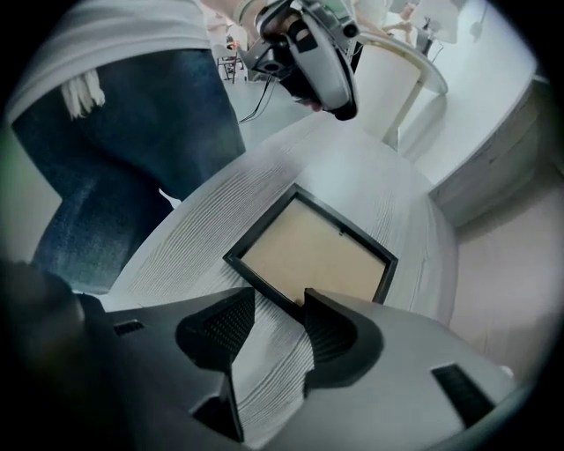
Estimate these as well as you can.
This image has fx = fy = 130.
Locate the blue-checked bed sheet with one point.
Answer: Not in view
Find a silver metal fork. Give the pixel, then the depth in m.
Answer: Not in this picture
how far away is the tan panel from the camera in this shot
Answer: 0.134 m
